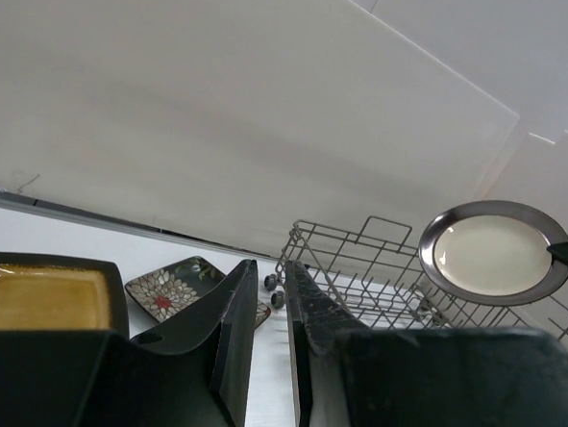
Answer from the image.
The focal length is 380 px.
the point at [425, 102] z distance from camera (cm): 84.8
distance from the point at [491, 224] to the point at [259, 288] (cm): 44.9
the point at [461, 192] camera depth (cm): 102.0
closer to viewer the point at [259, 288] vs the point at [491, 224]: point at [491, 224]
